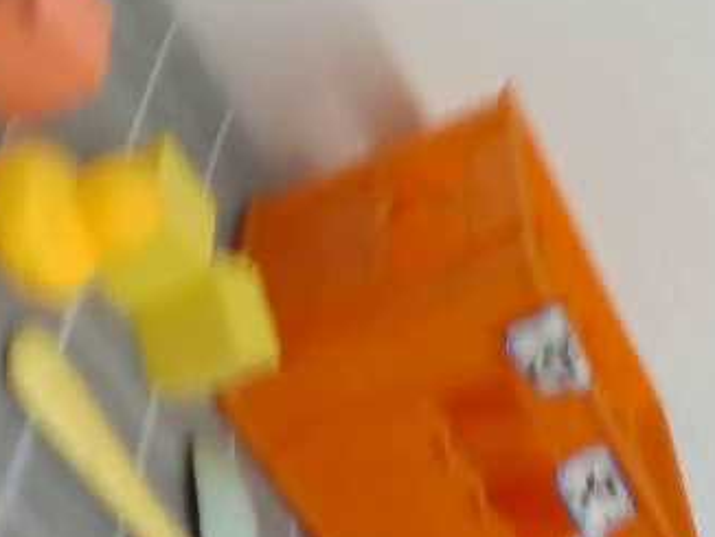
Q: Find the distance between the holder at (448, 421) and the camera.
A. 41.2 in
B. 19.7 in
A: B.
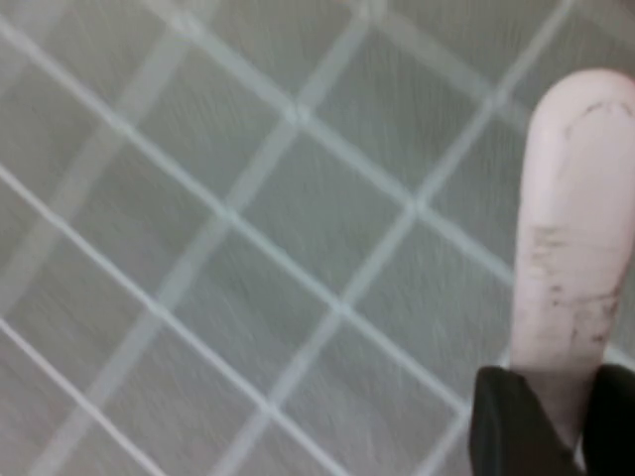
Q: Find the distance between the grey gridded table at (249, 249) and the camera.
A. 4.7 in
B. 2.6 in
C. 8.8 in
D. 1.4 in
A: C.
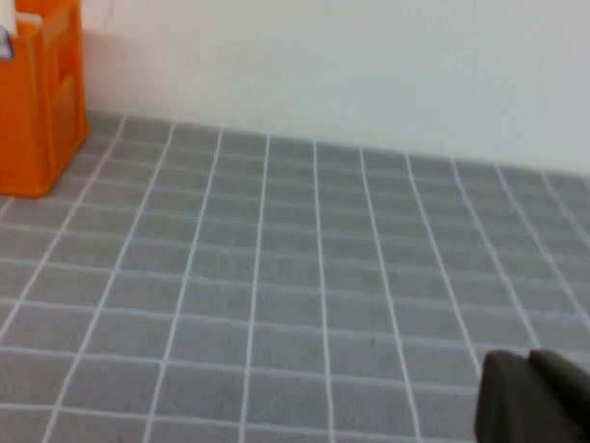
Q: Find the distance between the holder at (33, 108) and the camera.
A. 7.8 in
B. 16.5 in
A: B.
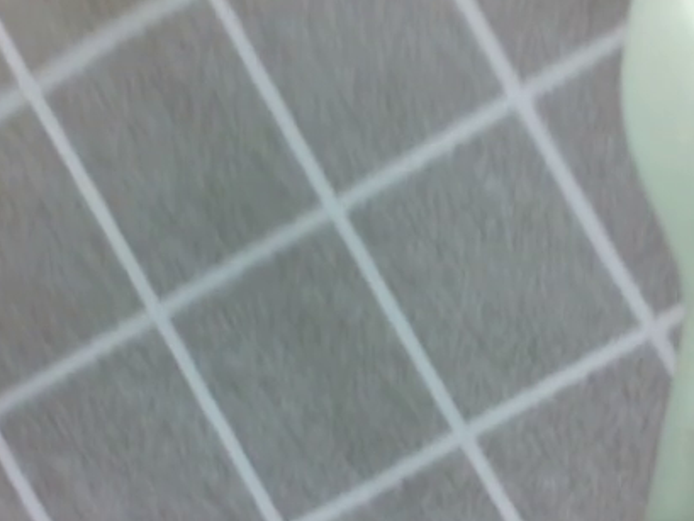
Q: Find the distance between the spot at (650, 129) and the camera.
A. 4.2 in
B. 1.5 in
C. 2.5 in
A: A.
